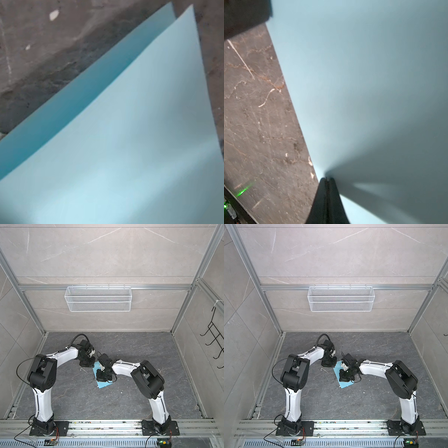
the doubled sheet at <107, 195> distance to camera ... 115 mm.
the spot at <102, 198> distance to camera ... 114 mm.
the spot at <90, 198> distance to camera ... 111 mm.
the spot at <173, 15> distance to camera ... 110 mm.
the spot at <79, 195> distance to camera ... 108 mm.
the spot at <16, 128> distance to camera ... 89 mm.
